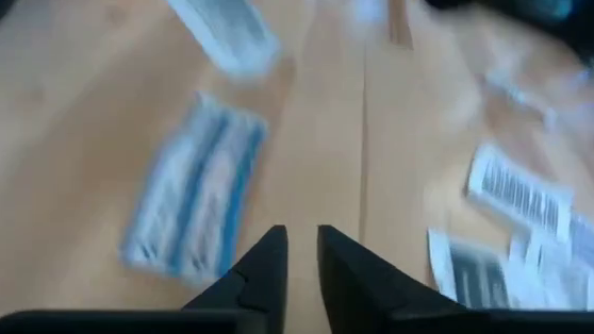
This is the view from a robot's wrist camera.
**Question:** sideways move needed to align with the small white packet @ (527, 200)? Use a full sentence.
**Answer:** Relative to the jaws, the side-to-side position of the small white packet @ (527, 200) is 13.1cm right.

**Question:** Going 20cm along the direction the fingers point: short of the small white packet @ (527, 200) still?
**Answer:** no

